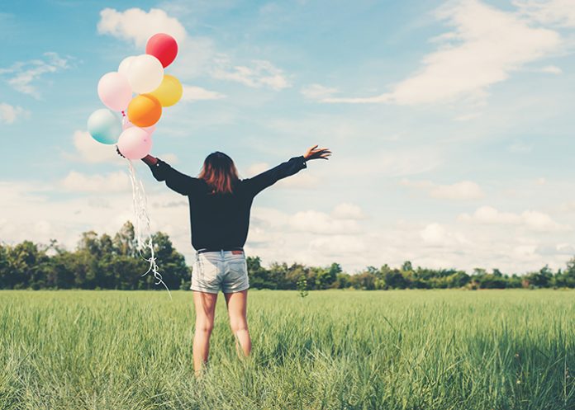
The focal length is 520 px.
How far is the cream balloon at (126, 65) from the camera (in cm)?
542.2
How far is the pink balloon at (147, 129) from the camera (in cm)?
548.0
